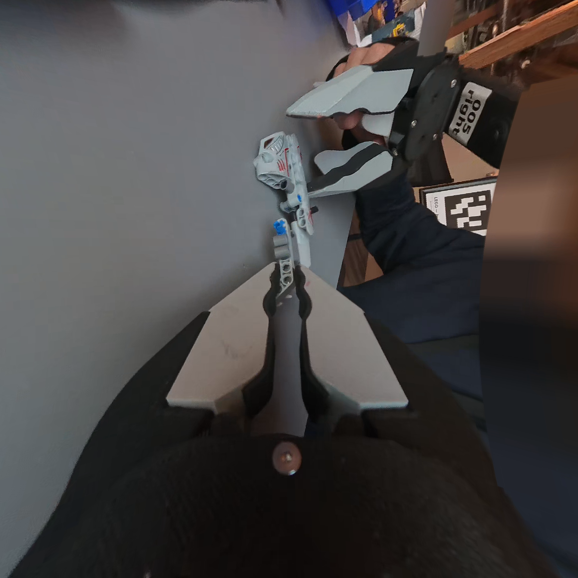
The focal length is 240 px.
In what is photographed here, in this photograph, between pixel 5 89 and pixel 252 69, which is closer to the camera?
pixel 5 89

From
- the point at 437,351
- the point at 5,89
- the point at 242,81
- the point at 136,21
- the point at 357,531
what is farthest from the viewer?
the point at 437,351

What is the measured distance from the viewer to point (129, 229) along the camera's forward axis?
9.1 centimetres

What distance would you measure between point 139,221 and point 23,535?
0.095 metres

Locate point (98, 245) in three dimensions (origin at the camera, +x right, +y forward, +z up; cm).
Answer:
(-6.4, 8.2, 1.5)

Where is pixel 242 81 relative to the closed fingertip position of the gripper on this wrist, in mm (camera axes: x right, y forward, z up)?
(-32, 14, 128)

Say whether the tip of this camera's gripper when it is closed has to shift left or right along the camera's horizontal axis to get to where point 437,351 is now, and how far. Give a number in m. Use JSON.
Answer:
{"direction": "right", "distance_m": 0.176}

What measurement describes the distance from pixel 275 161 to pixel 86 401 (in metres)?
0.164

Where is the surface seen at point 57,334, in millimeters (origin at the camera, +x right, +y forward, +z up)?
(-67, 70, -13)

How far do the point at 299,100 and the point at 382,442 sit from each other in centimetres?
19.7

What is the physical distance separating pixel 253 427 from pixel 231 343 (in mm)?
83

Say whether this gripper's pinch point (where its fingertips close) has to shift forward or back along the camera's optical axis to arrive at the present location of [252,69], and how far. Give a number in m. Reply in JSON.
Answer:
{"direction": "forward", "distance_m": 0.027}

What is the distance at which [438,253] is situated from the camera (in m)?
0.382

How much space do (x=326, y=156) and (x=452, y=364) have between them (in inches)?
10.40

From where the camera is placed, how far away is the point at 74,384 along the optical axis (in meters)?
0.072

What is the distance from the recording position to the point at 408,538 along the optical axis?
40 millimetres

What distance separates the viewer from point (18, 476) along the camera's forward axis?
61 mm

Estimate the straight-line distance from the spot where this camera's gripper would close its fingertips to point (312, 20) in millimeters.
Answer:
389

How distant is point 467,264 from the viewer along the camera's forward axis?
35.2 centimetres

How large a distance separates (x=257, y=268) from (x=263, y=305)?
2.46 inches

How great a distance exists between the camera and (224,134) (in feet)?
0.472

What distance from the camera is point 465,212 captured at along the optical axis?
941 mm

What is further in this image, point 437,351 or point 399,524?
point 437,351

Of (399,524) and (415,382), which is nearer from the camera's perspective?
(399,524)

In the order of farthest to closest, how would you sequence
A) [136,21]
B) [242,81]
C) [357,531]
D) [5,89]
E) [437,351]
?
[437,351]
[242,81]
[136,21]
[5,89]
[357,531]

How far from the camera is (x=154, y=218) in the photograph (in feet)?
0.330

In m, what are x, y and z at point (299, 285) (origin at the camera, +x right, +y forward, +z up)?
(0.005, 0.122, 0.002)
